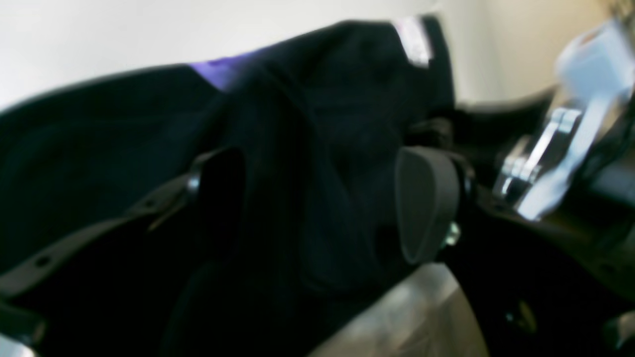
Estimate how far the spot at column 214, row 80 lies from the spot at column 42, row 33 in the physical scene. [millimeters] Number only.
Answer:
100
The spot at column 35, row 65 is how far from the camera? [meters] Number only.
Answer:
0.153
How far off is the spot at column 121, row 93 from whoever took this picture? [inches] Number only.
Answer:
6.2
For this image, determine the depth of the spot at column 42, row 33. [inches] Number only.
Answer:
6.2
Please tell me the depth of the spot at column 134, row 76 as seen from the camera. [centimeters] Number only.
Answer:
16.9
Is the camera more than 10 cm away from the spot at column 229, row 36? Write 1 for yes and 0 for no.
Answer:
1
